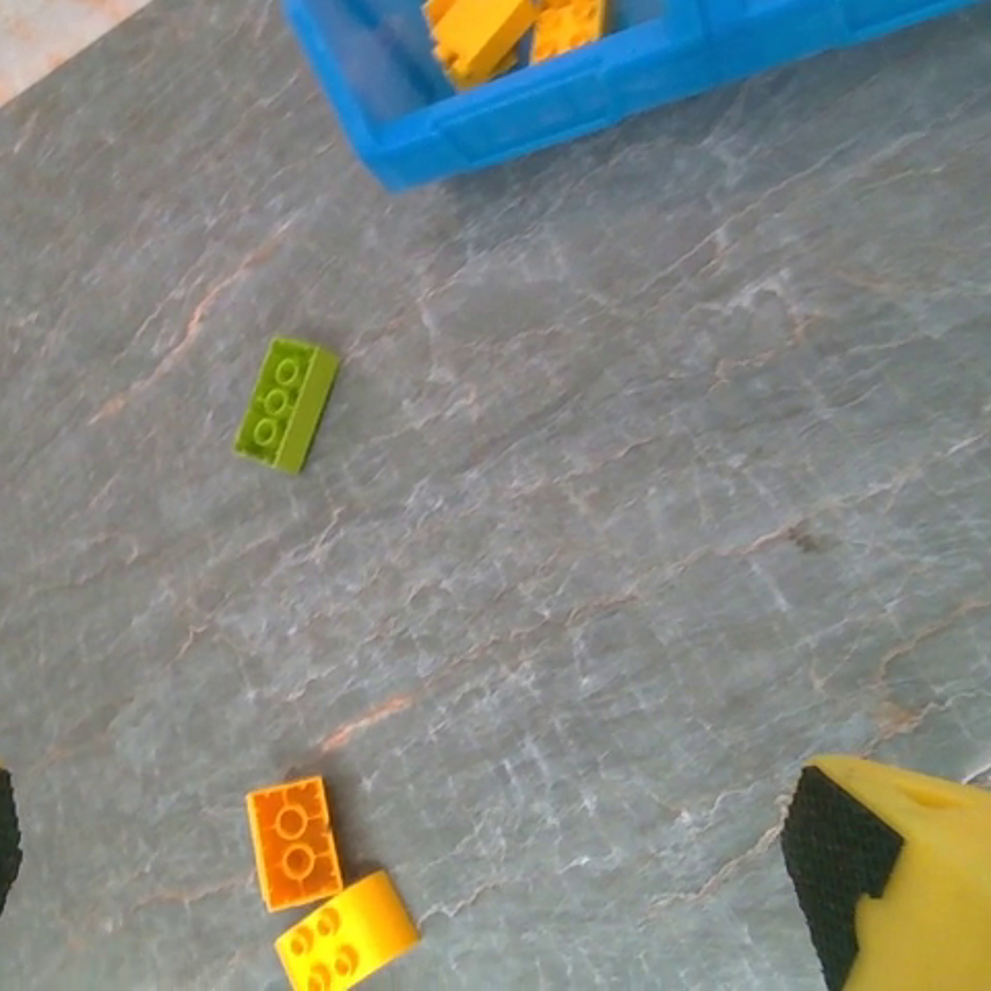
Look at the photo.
If the image were rotated by two quarter turns, would the lime green lego at (275, 434) sit on the left or right?
right
If a marble started at the lime green lego at (275, 434) and rolled straight toward the left edge of the photo, would it cross the photo's centre line?
no
